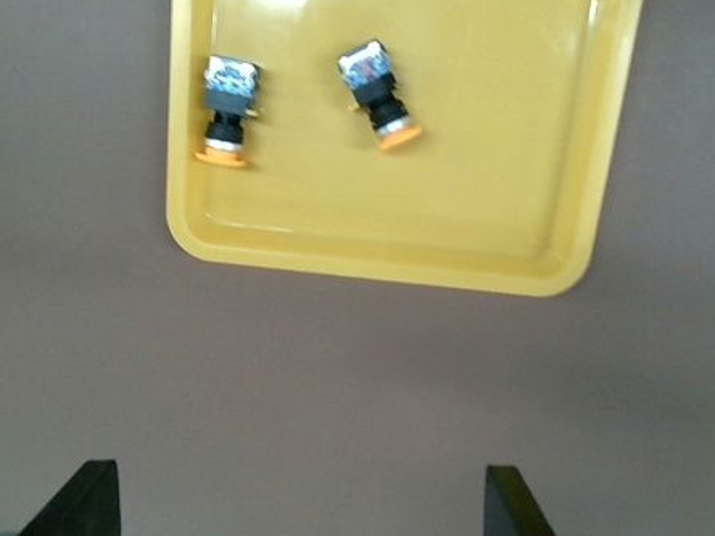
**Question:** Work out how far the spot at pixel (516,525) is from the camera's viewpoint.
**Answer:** 12.1 centimetres

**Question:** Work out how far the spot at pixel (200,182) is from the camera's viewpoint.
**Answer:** 50.0 centimetres

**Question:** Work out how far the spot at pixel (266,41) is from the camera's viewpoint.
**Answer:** 47.5 centimetres

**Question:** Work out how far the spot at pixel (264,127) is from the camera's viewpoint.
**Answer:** 49.3 centimetres

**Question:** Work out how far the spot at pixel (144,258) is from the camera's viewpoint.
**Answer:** 52.7 centimetres

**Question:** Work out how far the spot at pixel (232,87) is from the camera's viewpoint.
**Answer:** 45.9 centimetres

